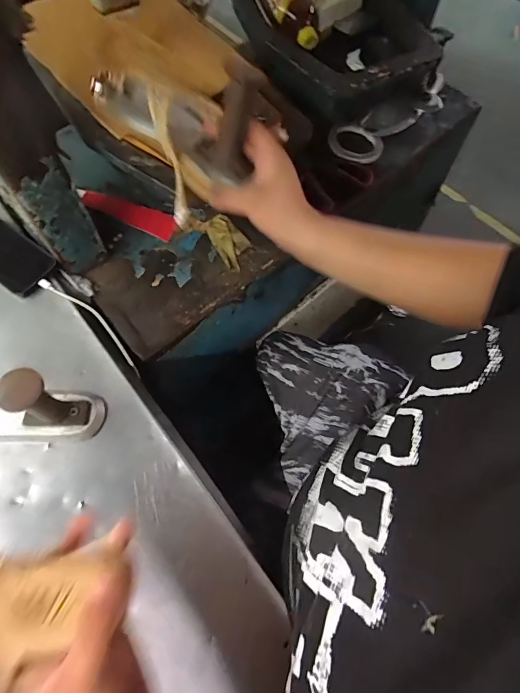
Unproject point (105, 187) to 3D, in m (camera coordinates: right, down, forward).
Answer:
(-0.268, -0.277, 0.697)

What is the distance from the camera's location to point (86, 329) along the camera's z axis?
1.745 feet

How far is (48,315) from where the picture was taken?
535 mm

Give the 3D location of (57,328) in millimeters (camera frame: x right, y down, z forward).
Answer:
(-260, -24, 525)

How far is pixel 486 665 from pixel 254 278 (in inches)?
21.05

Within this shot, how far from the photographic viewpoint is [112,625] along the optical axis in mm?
265

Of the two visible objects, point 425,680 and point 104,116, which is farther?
point 104,116

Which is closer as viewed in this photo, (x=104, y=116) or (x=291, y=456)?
(x=104, y=116)

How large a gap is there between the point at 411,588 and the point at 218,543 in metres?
0.294

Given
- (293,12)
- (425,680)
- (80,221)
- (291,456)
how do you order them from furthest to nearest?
(293,12) > (291,456) > (80,221) > (425,680)

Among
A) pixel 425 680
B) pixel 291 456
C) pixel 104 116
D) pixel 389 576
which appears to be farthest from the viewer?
pixel 291 456

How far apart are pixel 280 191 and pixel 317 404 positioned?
34.8cm

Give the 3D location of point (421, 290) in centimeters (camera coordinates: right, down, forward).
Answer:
(16.9, -5.9, 41.7)

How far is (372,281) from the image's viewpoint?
0.425 meters

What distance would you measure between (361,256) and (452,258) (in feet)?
0.300

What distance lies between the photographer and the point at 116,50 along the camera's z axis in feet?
1.822

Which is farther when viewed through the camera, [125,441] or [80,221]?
[80,221]

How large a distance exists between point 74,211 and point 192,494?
37.9cm

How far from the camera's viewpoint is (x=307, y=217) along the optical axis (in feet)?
1.327

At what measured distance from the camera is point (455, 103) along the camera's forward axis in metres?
0.811

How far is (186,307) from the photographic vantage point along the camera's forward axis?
597 millimetres

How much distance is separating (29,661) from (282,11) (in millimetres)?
878

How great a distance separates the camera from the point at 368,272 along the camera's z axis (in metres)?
0.419
